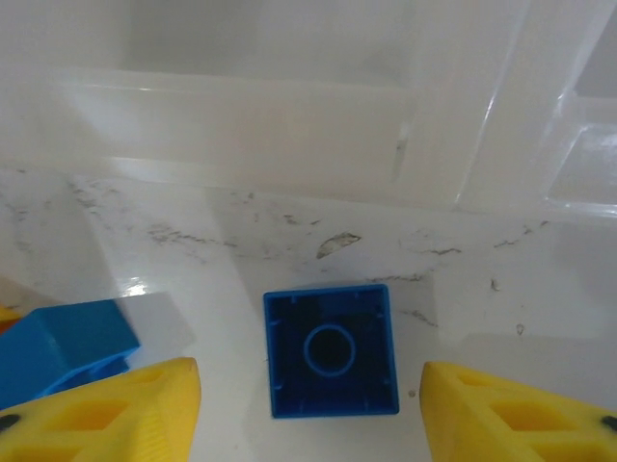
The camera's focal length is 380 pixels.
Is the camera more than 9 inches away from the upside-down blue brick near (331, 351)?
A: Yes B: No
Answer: B
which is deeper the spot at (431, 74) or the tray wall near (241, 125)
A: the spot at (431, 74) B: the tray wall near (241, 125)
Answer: A
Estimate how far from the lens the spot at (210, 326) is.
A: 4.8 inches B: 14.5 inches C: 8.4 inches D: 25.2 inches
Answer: A
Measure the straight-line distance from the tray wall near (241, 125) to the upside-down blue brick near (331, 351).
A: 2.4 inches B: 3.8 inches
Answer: A
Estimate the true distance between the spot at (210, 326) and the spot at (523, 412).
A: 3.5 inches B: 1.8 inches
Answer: A
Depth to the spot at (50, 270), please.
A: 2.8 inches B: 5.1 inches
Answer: B
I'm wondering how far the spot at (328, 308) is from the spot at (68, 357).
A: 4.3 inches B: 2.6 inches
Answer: B
